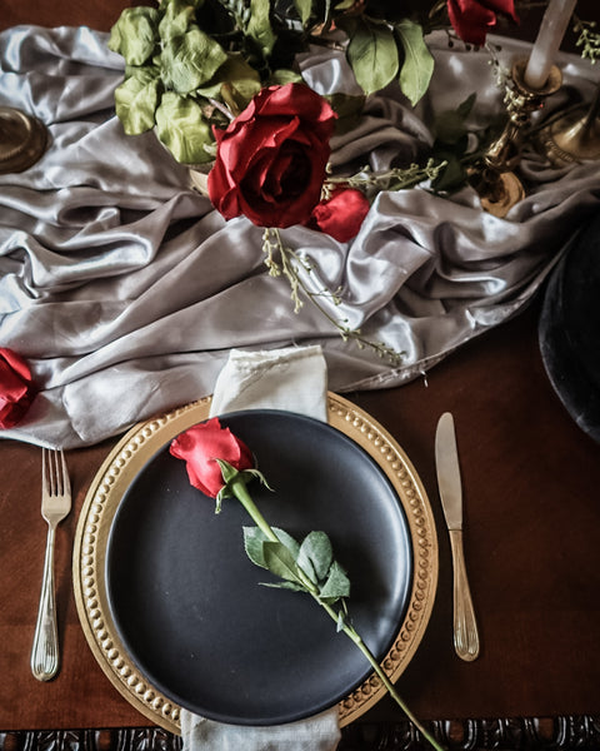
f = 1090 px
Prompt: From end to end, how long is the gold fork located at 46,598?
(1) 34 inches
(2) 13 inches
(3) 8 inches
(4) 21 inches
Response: (3)

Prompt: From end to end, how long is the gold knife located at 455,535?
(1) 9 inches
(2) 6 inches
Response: (1)

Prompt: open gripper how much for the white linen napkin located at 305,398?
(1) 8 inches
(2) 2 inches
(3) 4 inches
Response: (3)

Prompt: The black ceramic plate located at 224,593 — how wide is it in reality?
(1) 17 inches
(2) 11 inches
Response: (2)

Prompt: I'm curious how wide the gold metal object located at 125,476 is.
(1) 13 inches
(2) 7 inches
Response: (1)

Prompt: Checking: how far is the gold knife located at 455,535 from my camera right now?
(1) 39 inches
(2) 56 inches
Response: (1)

